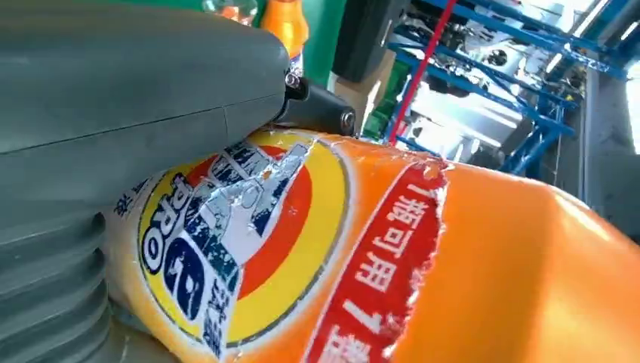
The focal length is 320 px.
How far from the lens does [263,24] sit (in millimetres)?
516

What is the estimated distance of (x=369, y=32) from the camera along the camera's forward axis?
844mm

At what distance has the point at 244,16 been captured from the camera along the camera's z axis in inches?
16.06
